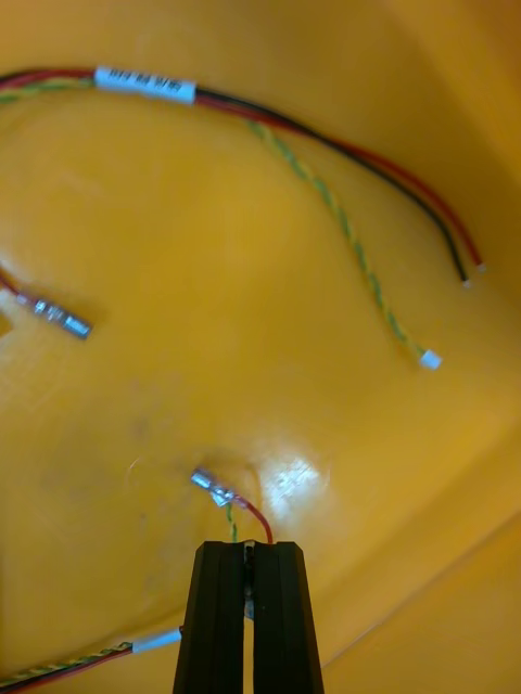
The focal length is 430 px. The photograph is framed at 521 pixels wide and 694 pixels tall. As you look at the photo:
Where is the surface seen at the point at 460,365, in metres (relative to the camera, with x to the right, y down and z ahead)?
(0.075, 0.007, 0.152)

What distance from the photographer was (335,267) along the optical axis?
131mm

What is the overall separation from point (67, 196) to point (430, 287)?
0.367 ft

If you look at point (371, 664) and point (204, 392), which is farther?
point (371, 664)

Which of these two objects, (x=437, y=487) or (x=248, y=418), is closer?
(x=248, y=418)

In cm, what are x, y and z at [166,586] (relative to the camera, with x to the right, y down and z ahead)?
(-3.5, 9.9, 17.5)

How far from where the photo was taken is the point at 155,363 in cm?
13.6

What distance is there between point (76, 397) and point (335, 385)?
8.6 cm

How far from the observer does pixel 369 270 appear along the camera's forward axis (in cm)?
13.3

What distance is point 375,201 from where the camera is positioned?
0.411 ft

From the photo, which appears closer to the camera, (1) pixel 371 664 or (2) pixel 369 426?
(2) pixel 369 426

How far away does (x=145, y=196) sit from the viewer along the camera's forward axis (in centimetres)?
11.7

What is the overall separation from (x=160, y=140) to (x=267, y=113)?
2.9 cm

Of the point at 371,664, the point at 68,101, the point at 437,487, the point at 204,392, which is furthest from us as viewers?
the point at 371,664

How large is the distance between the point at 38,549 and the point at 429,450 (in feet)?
0.502

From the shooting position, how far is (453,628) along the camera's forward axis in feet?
0.597

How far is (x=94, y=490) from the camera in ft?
0.499

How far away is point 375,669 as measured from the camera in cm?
19.5

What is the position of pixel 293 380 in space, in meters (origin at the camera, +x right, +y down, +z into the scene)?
(0.014, 0.011, 0.145)

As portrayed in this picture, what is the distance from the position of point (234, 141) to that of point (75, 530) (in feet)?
0.475

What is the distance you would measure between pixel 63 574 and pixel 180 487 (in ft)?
0.201

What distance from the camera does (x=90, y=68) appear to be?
4.09 inches

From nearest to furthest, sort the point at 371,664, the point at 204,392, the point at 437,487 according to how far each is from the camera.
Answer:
1. the point at 204,392
2. the point at 437,487
3. the point at 371,664
